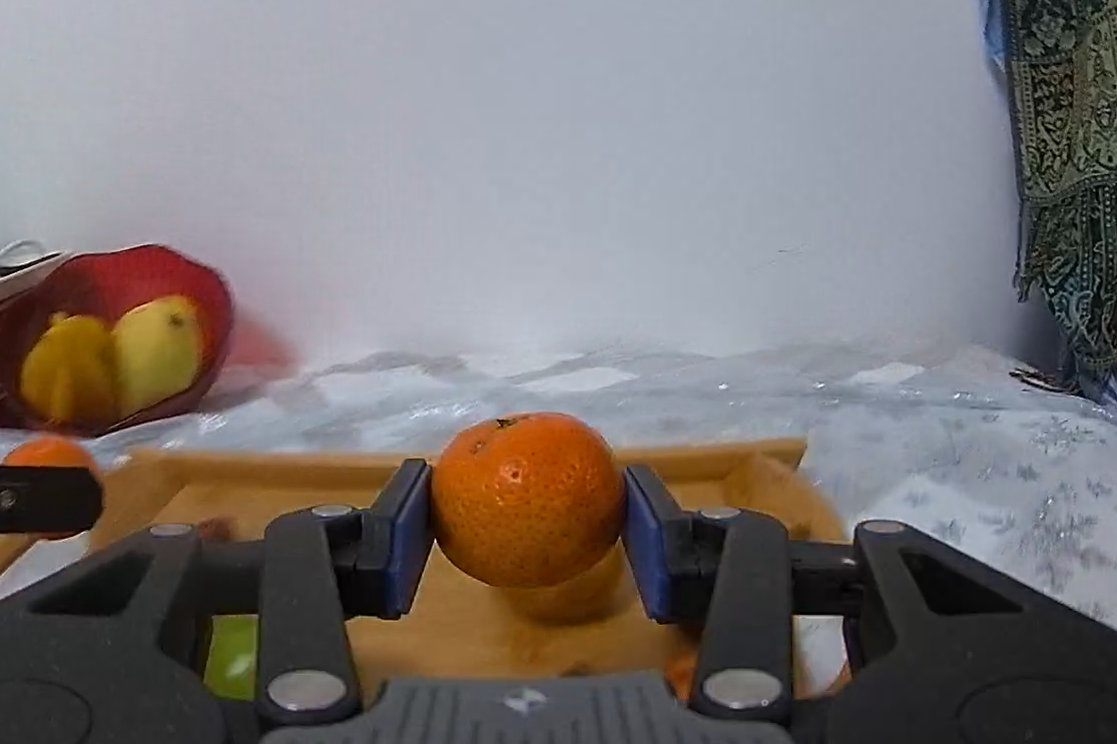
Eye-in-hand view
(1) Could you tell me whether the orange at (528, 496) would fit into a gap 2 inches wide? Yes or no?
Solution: yes
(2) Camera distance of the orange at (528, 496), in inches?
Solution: 5
